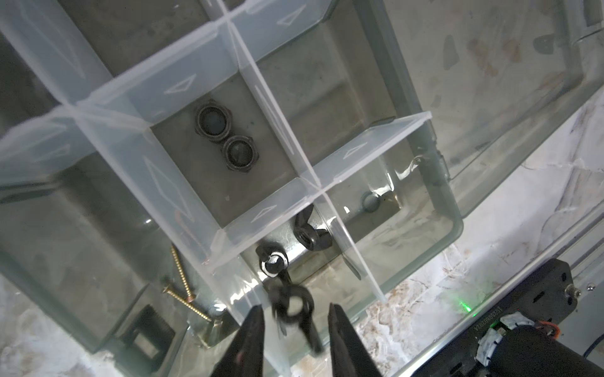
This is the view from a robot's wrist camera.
So in this frame, is the gripper off to the right or the left of the small black nut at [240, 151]?
Answer: Right
If the camera stays put, does the thin brass screw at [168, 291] need to go right or left to end up horizontally centred?
Answer: Right
Hey, if I nudge the gripper 0.1 meters forward, are the fingertips going to end up short of the small black nut?
Answer: Nope
Down or up in the picture: which way must the thin brass screw go to end up at the small black nut?
Answer: Up
